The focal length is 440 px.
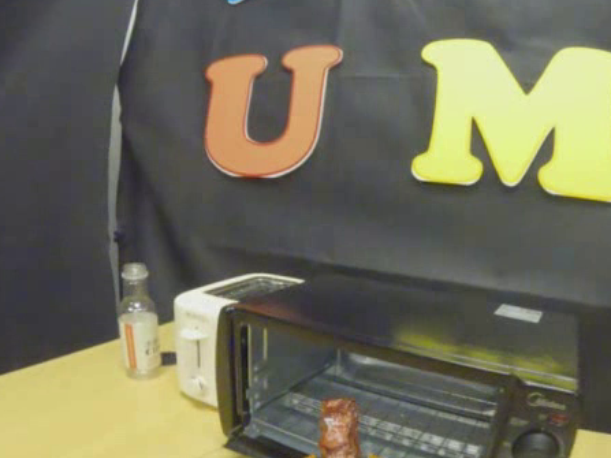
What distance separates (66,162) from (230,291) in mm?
662

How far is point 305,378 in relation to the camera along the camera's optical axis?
0.523 meters

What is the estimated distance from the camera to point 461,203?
0.662 m

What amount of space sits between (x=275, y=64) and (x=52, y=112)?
1.844ft

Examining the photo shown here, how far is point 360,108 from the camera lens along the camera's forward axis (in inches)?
29.36

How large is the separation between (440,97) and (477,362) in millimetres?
542

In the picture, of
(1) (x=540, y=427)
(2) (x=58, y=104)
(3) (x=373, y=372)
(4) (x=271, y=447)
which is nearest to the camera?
(1) (x=540, y=427)

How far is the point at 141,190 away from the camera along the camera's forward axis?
3.279 feet

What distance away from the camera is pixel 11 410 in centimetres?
46.9

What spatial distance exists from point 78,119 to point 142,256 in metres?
0.438

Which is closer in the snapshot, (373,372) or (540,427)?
(540,427)

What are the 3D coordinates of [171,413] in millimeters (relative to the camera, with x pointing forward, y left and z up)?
(519, 186, -274)

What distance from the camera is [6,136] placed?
0.831 metres

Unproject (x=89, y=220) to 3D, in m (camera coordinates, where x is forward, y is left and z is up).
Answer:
(1.016, 0.544, 0.041)

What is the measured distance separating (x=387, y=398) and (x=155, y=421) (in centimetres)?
30.4

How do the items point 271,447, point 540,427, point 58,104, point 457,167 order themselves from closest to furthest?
point 540,427 → point 271,447 → point 457,167 → point 58,104

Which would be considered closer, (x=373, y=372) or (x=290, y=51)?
(x=373, y=372)

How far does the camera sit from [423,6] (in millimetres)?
695

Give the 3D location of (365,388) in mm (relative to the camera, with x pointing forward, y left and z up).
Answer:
(523, -75, -232)

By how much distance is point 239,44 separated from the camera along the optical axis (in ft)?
2.868

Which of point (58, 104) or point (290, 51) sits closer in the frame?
point (290, 51)

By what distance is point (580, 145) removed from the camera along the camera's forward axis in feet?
1.871

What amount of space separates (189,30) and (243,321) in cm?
87.3
